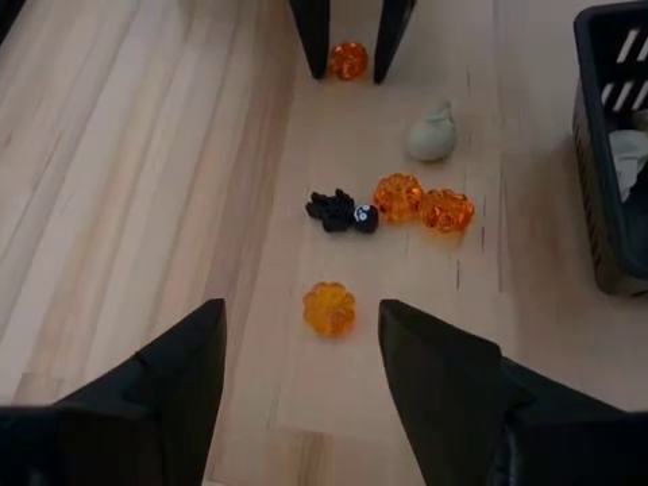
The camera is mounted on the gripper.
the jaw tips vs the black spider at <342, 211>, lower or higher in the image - Lower
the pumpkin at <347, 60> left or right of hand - Right
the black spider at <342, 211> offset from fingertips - 2.2 cm to the right; 0.0 cm up; 10.5 cm forward
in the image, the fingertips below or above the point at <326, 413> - Above
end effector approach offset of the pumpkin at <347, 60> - 17.9 cm
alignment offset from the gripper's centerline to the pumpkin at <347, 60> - 3.3 cm to the right; 7.1 cm up
